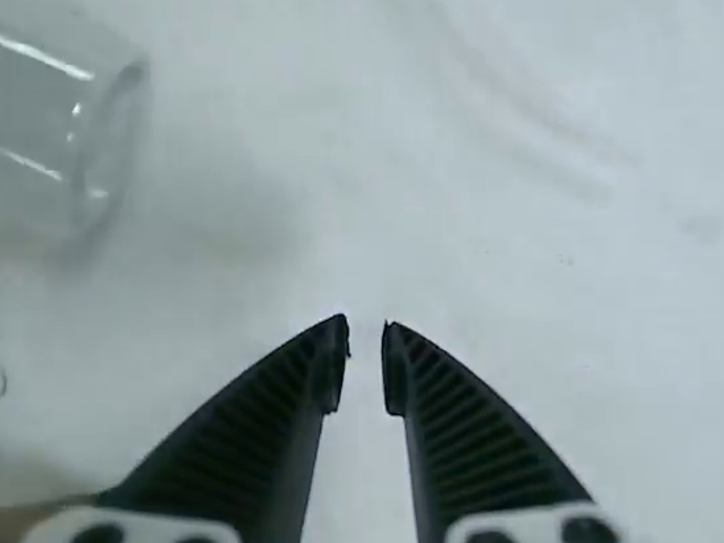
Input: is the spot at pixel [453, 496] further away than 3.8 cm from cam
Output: Yes.
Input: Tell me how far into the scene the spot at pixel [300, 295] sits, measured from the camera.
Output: 16.8 cm.
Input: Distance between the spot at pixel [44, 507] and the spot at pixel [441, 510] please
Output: 14.7 cm.
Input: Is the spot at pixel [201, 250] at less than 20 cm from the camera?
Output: Yes.
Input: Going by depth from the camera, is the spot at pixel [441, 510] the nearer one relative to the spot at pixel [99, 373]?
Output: Yes.
